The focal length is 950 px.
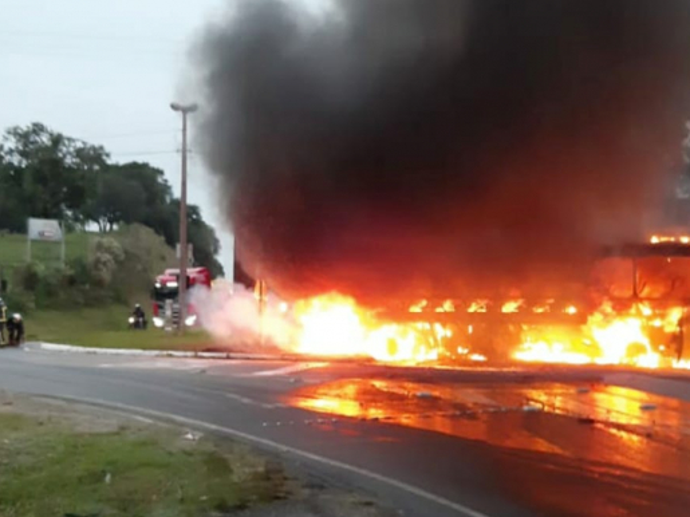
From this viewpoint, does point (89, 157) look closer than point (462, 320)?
No

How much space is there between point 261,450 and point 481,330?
1272cm

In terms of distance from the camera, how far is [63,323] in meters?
38.8

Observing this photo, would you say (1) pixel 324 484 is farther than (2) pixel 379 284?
No

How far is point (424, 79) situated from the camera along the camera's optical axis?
20.5 metres

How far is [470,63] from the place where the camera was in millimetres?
20486

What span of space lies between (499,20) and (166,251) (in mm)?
34520

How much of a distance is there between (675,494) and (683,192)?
18.5m

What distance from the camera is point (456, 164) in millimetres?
21249

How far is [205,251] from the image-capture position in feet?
184

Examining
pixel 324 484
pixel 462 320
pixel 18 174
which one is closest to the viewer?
pixel 324 484

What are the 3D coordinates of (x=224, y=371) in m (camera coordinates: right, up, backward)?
(-2.05, -1.92, -16.08)

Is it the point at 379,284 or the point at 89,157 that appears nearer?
the point at 379,284

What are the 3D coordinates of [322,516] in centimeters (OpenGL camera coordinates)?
(-14, -158, -574)

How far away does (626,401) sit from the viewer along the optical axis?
1195cm

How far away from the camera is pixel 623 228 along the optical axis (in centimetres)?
2101

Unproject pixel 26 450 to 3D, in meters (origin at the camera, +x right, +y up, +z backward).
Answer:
(-2.43, -1.46, -7.20)

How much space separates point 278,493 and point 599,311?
14.6 m

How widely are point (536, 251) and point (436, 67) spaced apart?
4.49 m

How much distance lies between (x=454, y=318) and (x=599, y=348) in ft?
10.2

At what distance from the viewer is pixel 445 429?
31.0 feet

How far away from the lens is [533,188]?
21.2m

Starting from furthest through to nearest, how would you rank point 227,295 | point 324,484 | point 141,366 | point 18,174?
point 18,174, point 227,295, point 141,366, point 324,484
